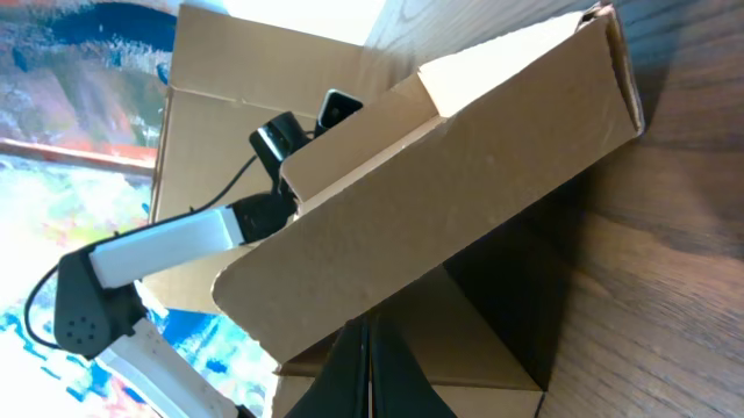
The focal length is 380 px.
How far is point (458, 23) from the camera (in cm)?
28.8
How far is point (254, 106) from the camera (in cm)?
101.8
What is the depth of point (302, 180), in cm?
29.3
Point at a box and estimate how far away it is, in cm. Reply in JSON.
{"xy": [507, 115], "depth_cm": 10.3}
